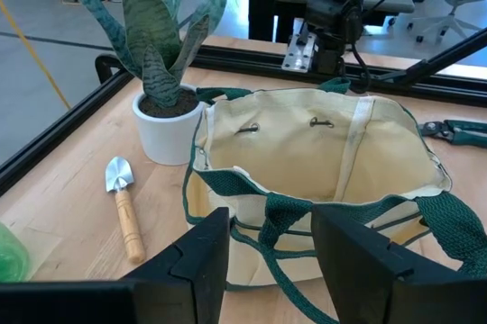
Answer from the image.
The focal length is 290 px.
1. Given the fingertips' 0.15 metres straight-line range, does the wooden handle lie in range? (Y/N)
N
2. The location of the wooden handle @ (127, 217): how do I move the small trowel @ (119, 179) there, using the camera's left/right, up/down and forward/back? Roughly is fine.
right by 0.03 metres, down by 0.04 metres, back by 0.05 metres
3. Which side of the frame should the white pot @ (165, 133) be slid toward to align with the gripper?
right
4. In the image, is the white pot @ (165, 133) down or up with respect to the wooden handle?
up
